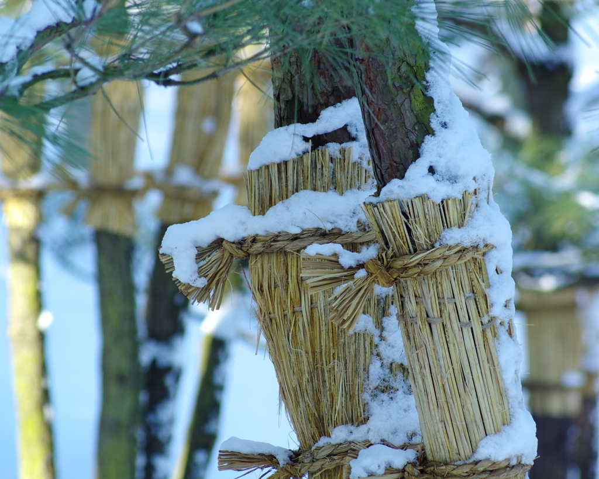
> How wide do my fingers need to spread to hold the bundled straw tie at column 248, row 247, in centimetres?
2.7 centimetres wide.
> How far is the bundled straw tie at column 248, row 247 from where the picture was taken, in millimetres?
Roughly 1195 millimetres from the viewpoint.
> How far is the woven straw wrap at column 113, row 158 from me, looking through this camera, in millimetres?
2269 millimetres or so.
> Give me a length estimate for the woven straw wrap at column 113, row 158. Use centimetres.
around 41.3 centimetres
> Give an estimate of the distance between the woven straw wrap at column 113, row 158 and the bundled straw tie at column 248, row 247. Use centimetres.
Straight line: 117.9 centimetres.
